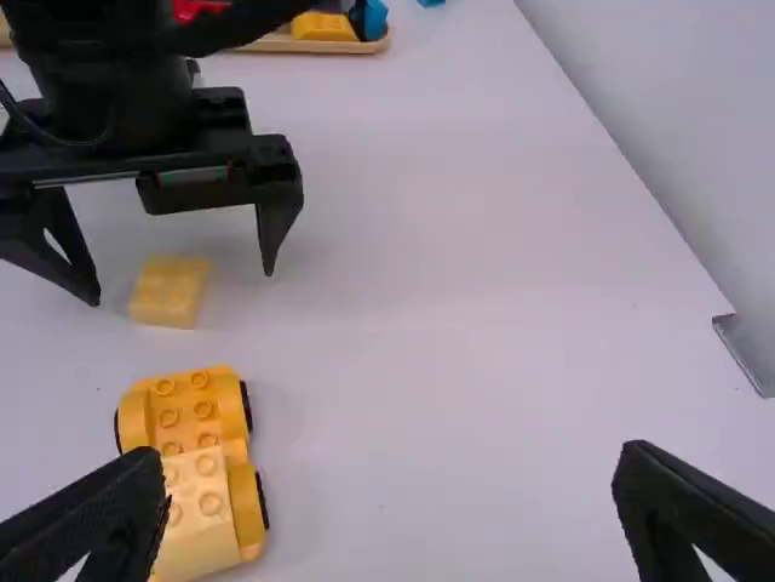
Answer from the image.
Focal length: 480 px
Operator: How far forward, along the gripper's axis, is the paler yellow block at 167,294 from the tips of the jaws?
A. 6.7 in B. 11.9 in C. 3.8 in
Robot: A
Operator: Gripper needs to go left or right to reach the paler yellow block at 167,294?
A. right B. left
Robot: B
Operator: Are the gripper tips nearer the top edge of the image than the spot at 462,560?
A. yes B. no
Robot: A
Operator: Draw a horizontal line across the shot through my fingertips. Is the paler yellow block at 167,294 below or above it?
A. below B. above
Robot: B
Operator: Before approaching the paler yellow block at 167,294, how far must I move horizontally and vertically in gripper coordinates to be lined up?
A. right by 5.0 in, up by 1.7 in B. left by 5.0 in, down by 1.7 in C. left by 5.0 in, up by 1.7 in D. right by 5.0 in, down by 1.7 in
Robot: B
